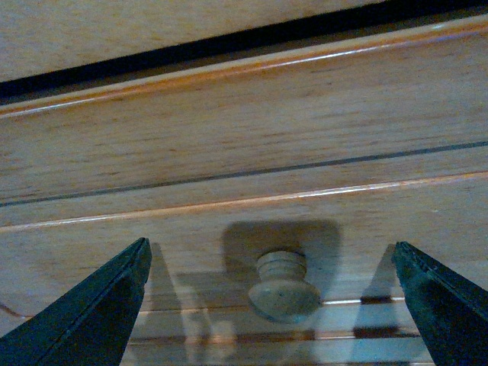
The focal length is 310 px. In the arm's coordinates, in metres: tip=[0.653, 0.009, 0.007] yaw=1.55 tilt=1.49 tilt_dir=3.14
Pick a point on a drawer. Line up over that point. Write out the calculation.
Drawer: at (244, 130)
Where the gripper would land: (270, 251)
Gap right in the image ≈ 0.000 m
Gap up in the image ≈ -0.001 m
Image right, in the arm's axes = (cos(yaw), sin(yaw)) = (cos(1.55), sin(1.55)) = (0.021, 1.000)
Image up, in the arm's axes = (-sin(yaw), cos(yaw)) = (-1.000, 0.021)
Move = gap right * image right + gap up * image up = 0.000 * (0.021, 1.000) + (-0.001) * (-1.000, 0.021) = (0.001, 0.000) m
Target = tip + move = (0.653, 0.009) + (0.001, 0.000) = (0.654, 0.009) m
Length of the move = sqrt(0.001^2 + 0.000^2) = 0.001 m
Already lined up (within 0.02 m)? 0.001 < 0.02, so yes
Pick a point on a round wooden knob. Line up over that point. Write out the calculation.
Round wooden knob: at (284, 284)
Where the gripper would land: (270, 251)
Gap right in the image ≈ 0.003 m
Gap up in the image ≈ -0.008 m
Image right, in the arm's axes = (cos(yaw), sin(yaw)) = (cos(1.55), sin(1.55)) = (0.021, 1.000)
Image up, in the arm's axes = (-sin(yaw), cos(yaw)) = (-1.000, 0.021)
Move = gap right * image right + gap up * image up = 0.003 * (0.021, 1.000) + (-0.008) * (-1.000, 0.021) = (0.008, 0.003) m
Target = tip + move = (0.653, 0.009) + (0.008, 0.003) = (0.661, 0.012) m
Length of the move = sqrt(0.008^2 + 0.003^2) = 0.009 m
Already lined up (within 0.02 m)? 0.009 < 0.02, so yes
